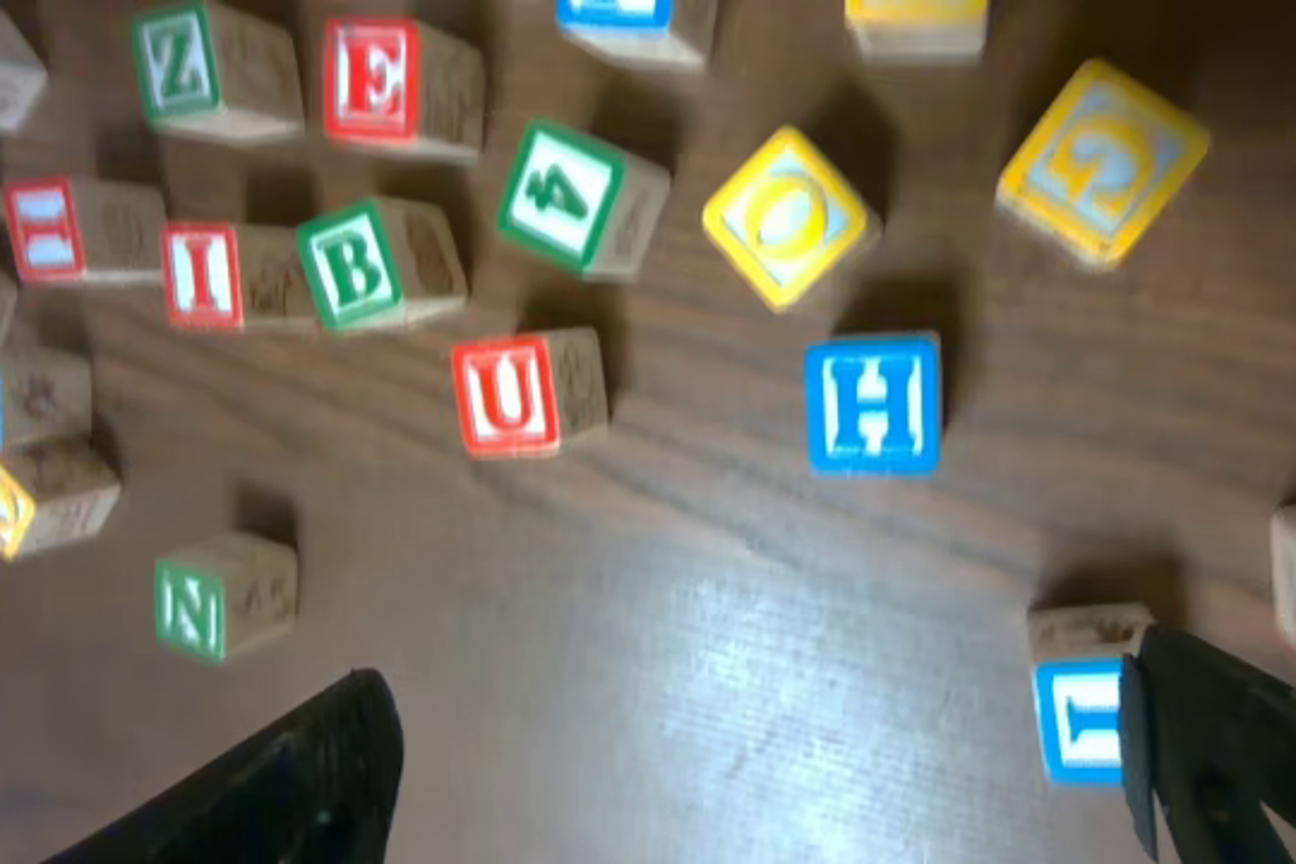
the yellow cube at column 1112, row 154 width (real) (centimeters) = 3.0
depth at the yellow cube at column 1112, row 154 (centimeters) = 15.8
